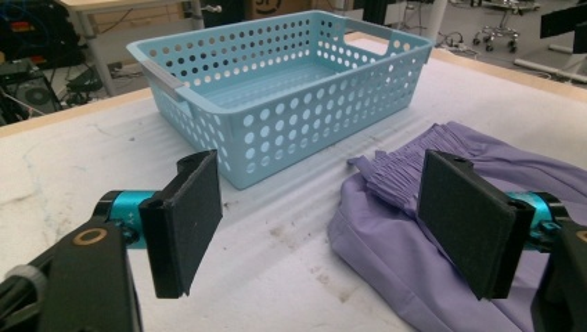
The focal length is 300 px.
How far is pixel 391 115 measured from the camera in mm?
388

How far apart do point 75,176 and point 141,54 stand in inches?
5.40

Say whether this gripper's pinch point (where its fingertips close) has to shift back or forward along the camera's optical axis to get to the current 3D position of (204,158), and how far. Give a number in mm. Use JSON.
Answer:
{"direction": "back", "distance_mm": 23}

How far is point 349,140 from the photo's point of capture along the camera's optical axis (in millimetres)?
340

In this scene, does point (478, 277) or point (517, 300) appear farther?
point (517, 300)

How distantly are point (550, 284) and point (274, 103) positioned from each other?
0.665ft

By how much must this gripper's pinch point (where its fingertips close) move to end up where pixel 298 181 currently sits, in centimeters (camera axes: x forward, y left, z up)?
(17.2, 0.6, -1.3)

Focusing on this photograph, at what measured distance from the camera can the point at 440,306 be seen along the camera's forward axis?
183 mm

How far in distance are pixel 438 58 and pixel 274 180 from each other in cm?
47.7

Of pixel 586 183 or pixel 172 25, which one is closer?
pixel 586 183

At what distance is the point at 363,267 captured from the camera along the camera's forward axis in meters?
0.20

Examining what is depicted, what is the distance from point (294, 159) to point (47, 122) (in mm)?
306

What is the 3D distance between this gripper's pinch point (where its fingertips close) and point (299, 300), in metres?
0.12

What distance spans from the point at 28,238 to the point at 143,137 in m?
0.15

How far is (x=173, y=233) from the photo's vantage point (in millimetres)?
67

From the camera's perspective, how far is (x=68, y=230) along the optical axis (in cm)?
23.1

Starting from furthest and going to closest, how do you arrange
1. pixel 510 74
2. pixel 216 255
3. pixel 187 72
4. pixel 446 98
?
pixel 510 74 → pixel 446 98 → pixel 187 72 → pixel 216 255

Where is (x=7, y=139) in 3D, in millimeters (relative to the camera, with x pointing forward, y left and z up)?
(328, 314, 30)

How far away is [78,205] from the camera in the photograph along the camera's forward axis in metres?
0.25

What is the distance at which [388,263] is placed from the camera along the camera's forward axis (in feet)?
0.66

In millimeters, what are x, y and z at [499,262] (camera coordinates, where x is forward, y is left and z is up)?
(69, -47, -22)

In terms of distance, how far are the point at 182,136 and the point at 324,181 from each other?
173 millimetres

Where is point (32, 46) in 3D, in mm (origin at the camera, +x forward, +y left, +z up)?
(2079, 1819, 836)

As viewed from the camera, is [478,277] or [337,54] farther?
[337,54]

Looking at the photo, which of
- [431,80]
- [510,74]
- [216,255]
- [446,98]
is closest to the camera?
[216,255]

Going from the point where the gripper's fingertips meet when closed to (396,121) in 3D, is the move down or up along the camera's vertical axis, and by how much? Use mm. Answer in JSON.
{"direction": "up", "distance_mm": 59}

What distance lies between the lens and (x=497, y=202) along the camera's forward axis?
69mm
